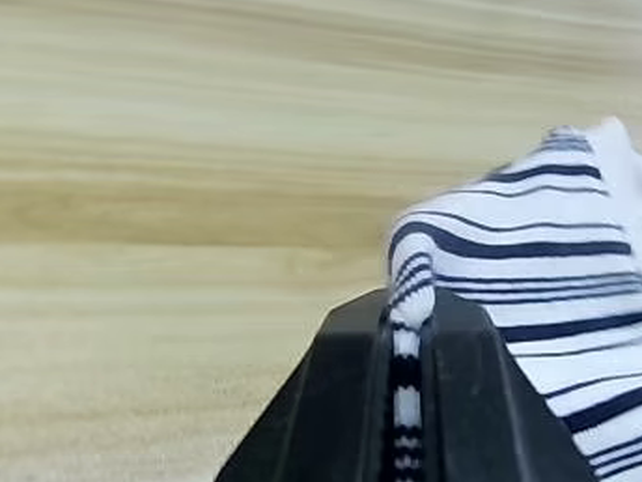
what is distance of the surface at (13, 385) to the camera
In metres, please. No need to be exact. 0.14
Depth of the surface at (21, 352) minus depth of the surface at (331, 348) (metres)? No need to be exact. 0.08
How much distance separates the camera from the surface at (357, 404) (metres)? No need to be exact. 0.06
Which would the camera see as farther away: the surface at (361, 454) or the surface at (135, 481)? surface at (135, 481)
Quick one: depth of the surface at (405, 297) (metres)? No need to be exact. 0.08
